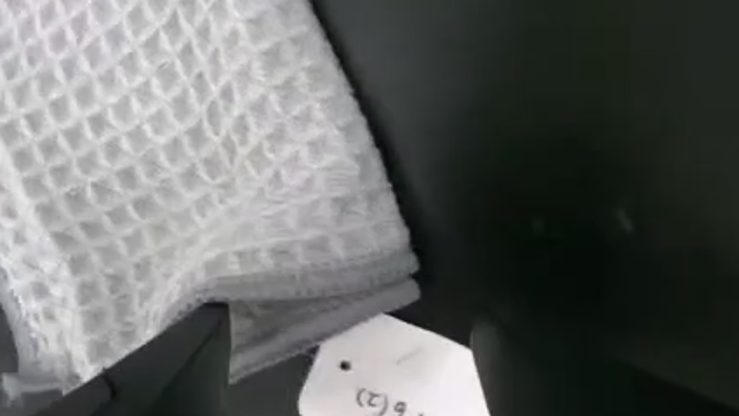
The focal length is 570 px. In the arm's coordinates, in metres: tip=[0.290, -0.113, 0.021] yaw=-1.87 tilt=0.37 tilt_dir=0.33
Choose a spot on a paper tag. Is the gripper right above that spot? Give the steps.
Paper tag: pixel (404, 406)
Where the gripper would land: (367, 312)
Offset right in the picture ≈ 0.008 m
Offset up in the picture ≈ -0.026 m
Picture right, in the arm's axes = (cos(yaw), sin(yaw)) = (cos(-1.87), sin(-1.87)) = (-0.295, -0.956)
Picture up, in the arm's axes = (-sin(yaw), cos(yaw)) = (0.956, -0.295)
Move = offset right * picture right + offset up * picture up = 0.008 * (-0.295, -0.956) + (-0.026) * (0.956, -0.295) = (-0.027, 0.000) m
Target = tip + move = (0.290, -0.113) + (-0.027, 0.000) = (0.263, -0.113) m
Length of the move = sqrt((-0.027)^2 + 0.000^2) = 0.027 m
Lined up (within 0.02 m)? 0.027 >= 0.02, so no
